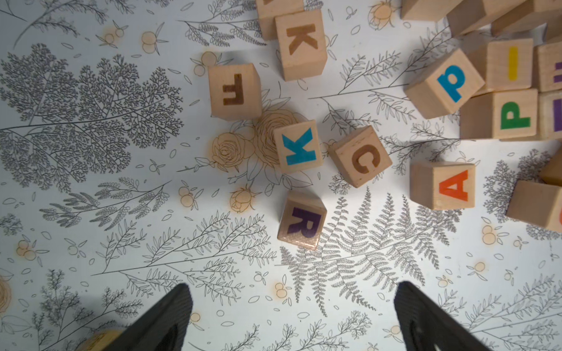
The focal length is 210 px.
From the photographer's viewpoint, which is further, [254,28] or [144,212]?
[144,212]

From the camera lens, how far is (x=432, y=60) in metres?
0.157

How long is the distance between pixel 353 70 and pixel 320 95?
3.1cm

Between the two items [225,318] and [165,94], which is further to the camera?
[225,318]

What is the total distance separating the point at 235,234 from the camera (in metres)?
0.182

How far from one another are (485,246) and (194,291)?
9.95 inches

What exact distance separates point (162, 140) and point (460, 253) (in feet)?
0.870

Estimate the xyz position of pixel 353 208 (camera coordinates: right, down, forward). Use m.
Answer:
(0.061, 0.026, 0.175)

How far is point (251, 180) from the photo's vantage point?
0.176 metres

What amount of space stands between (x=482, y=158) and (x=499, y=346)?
0.529 ft

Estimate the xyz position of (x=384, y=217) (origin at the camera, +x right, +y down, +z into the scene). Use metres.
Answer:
(0.088, 0.033, 0.174)

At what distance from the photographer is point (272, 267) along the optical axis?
18.4cm

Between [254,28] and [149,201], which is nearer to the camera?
[254,28]

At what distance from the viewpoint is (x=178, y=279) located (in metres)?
0.189

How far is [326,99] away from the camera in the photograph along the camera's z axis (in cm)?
16.5

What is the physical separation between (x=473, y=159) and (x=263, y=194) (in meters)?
0.174

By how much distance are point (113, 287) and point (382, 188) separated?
24.5 cm

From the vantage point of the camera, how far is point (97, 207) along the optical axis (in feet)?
0.605

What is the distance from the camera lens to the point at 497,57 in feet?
0.421

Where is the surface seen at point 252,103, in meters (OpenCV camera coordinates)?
(-0.018, -0.044, 0.139)

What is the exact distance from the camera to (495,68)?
0.129 meters
